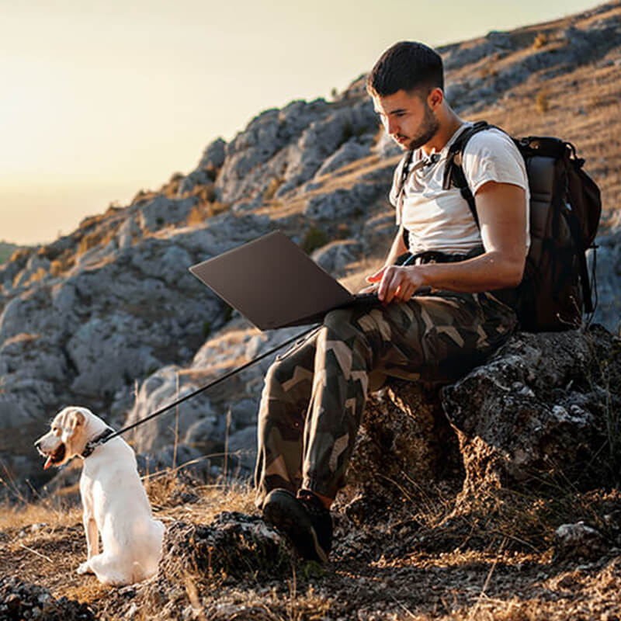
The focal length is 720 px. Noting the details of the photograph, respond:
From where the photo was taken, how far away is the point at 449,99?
100 feet

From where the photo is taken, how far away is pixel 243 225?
85.5ft

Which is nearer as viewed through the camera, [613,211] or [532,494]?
[532,494]

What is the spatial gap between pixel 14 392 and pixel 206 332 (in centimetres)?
597

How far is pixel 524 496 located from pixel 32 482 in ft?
55.1

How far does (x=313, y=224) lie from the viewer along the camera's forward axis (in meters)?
25.5

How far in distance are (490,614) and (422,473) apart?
1.38 meters

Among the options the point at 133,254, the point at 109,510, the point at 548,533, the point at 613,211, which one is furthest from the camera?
the point at 133,254

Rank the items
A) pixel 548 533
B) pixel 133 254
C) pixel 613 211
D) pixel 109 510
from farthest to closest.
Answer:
pixel 133 254 > pixel 613 211 > pixel 109 510 > pixel 548 533

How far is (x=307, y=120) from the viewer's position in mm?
37750

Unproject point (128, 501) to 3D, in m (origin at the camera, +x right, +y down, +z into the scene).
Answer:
(-0.90, 0.94, 3.58)

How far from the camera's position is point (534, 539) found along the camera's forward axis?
299cm

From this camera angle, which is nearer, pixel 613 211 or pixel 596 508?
pixel 596 508

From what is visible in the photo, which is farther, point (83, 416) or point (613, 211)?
point (613, 211)

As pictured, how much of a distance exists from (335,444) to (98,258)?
27.9m

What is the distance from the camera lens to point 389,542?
3.55 metres

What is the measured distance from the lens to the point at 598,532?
276 centimetres

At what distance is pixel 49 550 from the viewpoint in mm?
4938

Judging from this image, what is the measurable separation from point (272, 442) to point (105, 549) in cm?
103

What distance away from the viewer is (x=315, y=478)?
2.88 m

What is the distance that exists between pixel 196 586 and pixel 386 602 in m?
0.72

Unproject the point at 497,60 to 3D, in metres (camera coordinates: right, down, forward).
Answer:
(8.86, -11.80, 34.19)

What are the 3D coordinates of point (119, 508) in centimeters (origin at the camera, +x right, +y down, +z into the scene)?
(-94, 97, 356)
